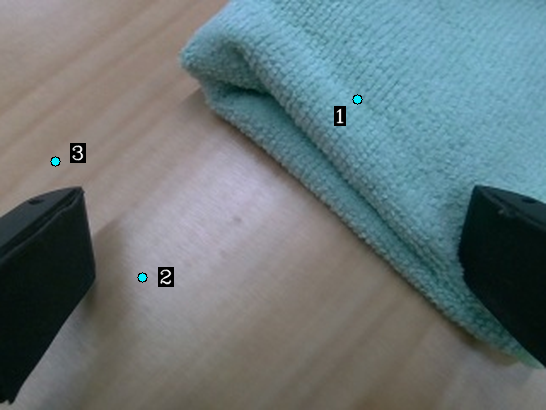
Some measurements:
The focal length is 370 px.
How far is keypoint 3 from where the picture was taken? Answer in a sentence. Keypoint 3 has a depth from the camera of 10.5 cm.
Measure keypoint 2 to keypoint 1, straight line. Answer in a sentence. The segment joining keypoint 2 and keypoint 1 has a length of 7.0 cm.
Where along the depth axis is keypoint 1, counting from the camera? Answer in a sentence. Keypoint 1 is at a depth of 8.8 cm.
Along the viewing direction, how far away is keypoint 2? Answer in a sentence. Measured from the camera, keypoint 2 is 9.6 cm away.
